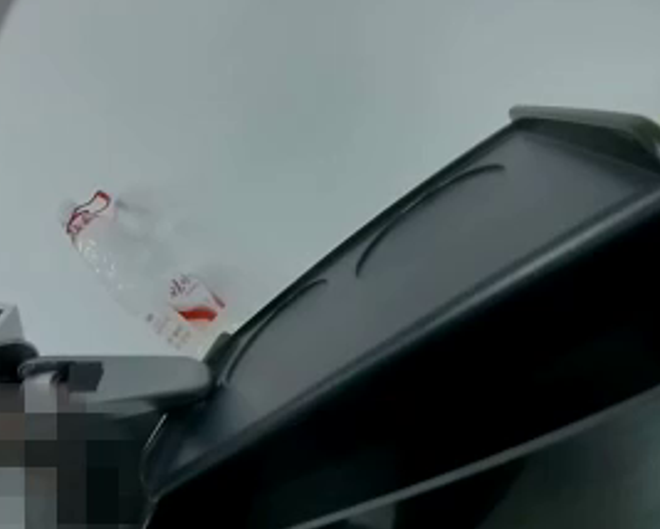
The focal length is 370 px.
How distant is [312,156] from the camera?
0.43 metres

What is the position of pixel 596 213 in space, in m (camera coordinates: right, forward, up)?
(0.075, 0.097, 0.019)

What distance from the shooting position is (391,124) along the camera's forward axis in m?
0.40

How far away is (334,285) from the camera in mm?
187

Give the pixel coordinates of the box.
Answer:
(505, 372)

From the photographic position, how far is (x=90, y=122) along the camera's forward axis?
17.15 inches

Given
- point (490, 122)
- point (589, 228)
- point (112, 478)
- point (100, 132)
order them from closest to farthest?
point (589, 228), point (112, 478), point (490, 122), point (100, 132)

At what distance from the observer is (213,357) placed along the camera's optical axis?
247mm

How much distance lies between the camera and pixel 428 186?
8.14 inches

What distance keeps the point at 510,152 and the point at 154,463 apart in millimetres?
227

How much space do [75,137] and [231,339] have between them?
0.38 metres

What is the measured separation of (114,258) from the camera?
0.45 metres

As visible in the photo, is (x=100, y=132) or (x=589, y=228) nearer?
(x=589, y=228)

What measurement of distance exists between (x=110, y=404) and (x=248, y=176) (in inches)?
12.73

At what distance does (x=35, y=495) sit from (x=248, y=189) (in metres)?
0.37

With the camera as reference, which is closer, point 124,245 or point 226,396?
point 226,396

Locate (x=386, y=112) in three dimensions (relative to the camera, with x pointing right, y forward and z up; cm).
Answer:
(5.5, 39.8, 15.8)

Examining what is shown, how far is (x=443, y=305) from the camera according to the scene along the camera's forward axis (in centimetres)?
11.0
